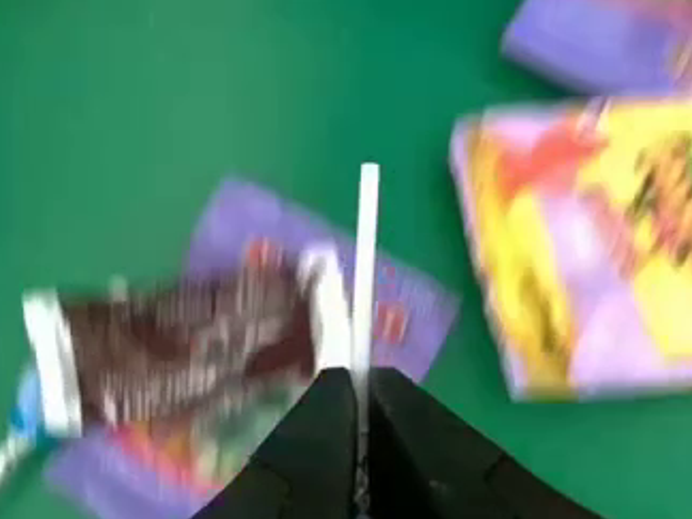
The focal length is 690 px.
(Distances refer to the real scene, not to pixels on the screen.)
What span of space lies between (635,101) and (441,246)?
68 millimetres

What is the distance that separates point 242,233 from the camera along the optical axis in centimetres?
18.9

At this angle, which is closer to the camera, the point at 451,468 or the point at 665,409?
the point at 451,468

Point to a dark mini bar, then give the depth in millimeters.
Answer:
(178, 344), 165 millimeters

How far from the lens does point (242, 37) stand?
0.22 m

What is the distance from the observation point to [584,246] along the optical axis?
18.3 cm

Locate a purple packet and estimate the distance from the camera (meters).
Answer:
(214, 434), 0.165 meters

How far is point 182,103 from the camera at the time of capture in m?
0.21

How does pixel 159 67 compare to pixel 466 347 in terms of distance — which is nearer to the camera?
pixel 466 347

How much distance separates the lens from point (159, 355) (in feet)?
0.53

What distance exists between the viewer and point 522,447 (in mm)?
180

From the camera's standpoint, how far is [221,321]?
0.17 meters

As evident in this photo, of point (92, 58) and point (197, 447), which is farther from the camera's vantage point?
point (92, 58)

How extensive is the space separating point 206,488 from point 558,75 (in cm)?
15.5

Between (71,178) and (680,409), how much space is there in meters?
0.18

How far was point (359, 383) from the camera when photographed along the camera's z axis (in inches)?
3.89

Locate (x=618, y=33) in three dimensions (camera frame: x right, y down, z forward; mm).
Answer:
(79, -66, 215)

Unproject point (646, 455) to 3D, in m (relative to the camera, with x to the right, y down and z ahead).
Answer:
(0.075, 0.050, 0.182)

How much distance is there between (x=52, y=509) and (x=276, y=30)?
0.16 meters
